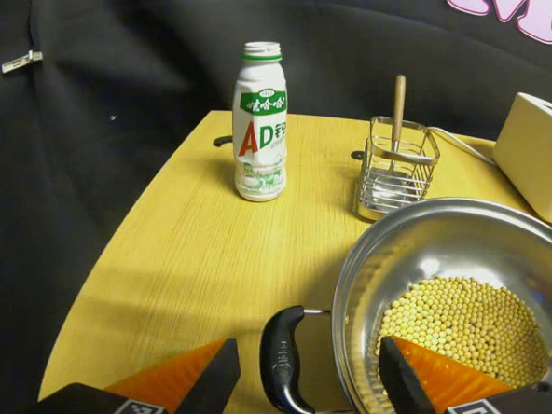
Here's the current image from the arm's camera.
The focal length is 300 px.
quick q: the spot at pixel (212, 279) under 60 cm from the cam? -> yes
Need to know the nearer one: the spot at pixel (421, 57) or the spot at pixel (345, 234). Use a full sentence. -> The nearer to the camera, of the spot at pixel (421, 57) and the spot at pixel (345, 234), is the spot at pixel (345, 234).
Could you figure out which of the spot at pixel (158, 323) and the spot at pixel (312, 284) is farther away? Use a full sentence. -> Comparing the spot at pixel (158, 323) with the spot at pixel (312, 284), the object at greater depth is the spot at pixel (312, 284).
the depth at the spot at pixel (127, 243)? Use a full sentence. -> The camera sees the spot at pixel (127, 243) at a depth of 28.5 cm.
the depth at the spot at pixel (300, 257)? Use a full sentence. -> The spot at pixel (300, 257) lies at roughly 28.8 cm from the camera.
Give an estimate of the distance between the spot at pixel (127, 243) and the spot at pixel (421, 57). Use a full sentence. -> The distance separating the spot at pixel (127, 243) and the spot at pixel (421, 57) is roughly 67.8 cm.
